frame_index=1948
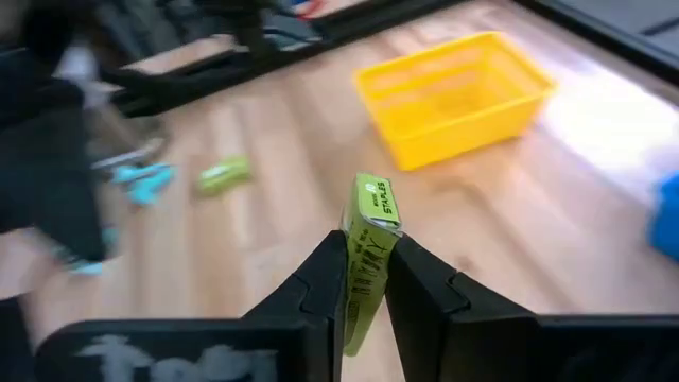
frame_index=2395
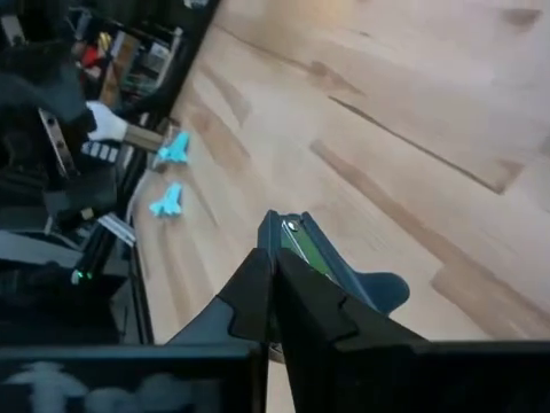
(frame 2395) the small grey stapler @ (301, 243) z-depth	13.1 cm
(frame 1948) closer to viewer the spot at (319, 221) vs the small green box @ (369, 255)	the small green box @ (369, 255)
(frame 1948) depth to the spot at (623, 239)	25.3 cm
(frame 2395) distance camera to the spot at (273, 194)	34.8 cm
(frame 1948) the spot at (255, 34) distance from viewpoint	45.5 cm
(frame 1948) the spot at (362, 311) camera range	10.4 cm
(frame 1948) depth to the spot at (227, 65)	49.7 cm
